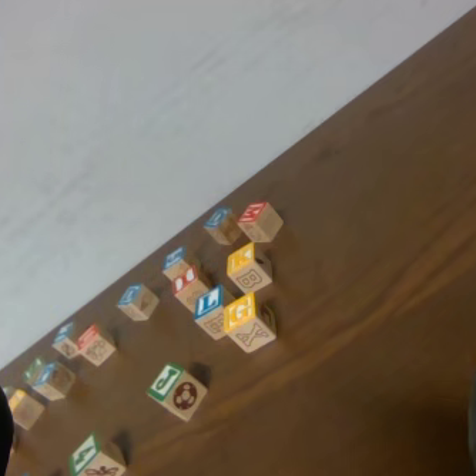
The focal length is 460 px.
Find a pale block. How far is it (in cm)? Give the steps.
Location: (250, 322)
Edge pixels: (237, 299), (261, 347)
Size in the image = √((261 - 237)² + (347 - 299)²) = 54 px
Actual size ≈ 4.2 cm
Depth = focal length × actual size / size in the image = 460 × 4.2 / 54 = 35.8 cm
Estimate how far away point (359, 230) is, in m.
0.39
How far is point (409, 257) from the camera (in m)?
0.33
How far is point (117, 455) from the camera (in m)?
0.37
